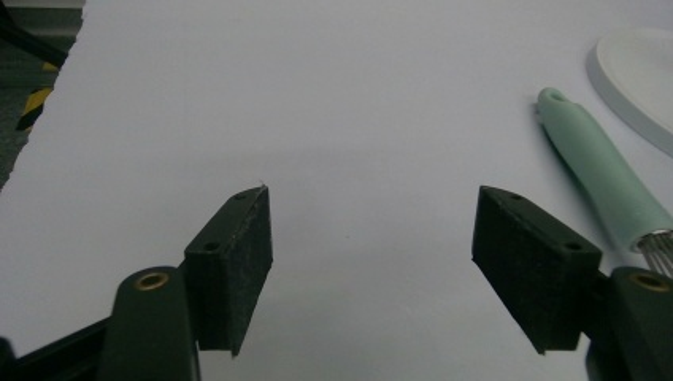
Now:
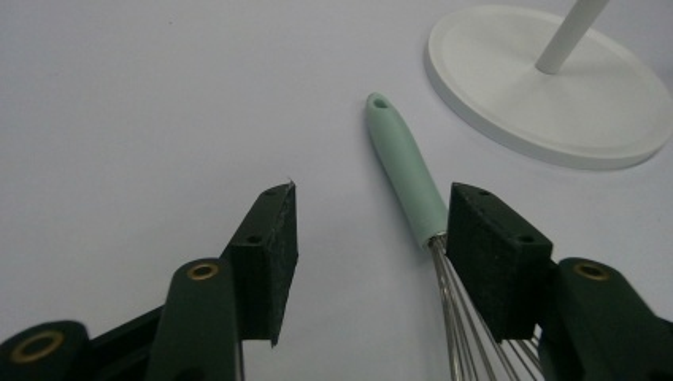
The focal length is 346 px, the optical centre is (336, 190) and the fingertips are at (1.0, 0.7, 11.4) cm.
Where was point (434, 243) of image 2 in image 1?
[645, 242]
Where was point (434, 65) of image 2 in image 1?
[605, 73]
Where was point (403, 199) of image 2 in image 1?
[599, 192]
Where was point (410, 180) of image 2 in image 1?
[608, 173]
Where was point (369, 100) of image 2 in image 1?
[543, 94]
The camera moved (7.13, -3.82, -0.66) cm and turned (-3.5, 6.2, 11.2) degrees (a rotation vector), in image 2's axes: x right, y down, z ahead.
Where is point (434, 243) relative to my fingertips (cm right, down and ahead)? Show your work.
Match in image 1: (645, 242)
Lens distortion: small
With the camera's turn undone = (645, 242) rotated by (3.5, -6.2, -11.2) degrees = (585, 165)
Shift in x = 585 - 434 = 151 px
Pixels from centre = 585 - 336 = 249 px
Depth = (focal length * move right - pixels from centre * move ahead) / shift = (346 * 7.13 - 249 * (-0.66)) / 151 = (2466.98 - (-164.34)) / 151 = 2631.32 / 151 = 17.4 cm
Right of the camera = (x - centre x) * depth / focal length = (434 - 336) * 17.4 / 346 = 4.9 cm
Down from the camera = (y - centre y) * depth / focal length = (243 - 190) * 17.4 / 346 = 2.7 cm
From the fingertips = (right, down, depth) - fingertips = (4.9, 2.7, 17.4) - (1.0, 0.7, 11.4) = (3.9, 2.0, 6.0) cm
Would the fingertips close on that exact spot? no
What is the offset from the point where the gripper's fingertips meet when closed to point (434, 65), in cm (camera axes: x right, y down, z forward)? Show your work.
Match in image 1: (605, 73)
Lens distortion: small
With the camera's turn undone = (605, 73) rotated by (3.5, -6.2, -11.2) degrees = (528, 13)
Shift in x = 528 - 434 = 94 px
Pixels from centre = 528 - 336 = 192 px
Depth = (focal length * move right - pixels from centre * move ahead) / shift = (346 * 7.13 - 192 * (-0.66)) / 94 = (2466.98 - (-126.72)) / 94 = 2593.7 / 94 = 27.6 cm
Right of the camera = (x - centre x) * depth / focal length = (434 - 336) * 27.6 / 346 = 7.8 cm
Down from the camera = (y - centre y) * depth / focal length = (65 - 190) * 27.6 / 346 = -10.0 cm
From the fingertips = (right, down, depth) - fingertips = (7.8, -10.0, 27.6) - (1.0, 0.7, 11.4) = (6.8, -10.7, 16.2) cm
Would the fingertips close on that exact spot? no
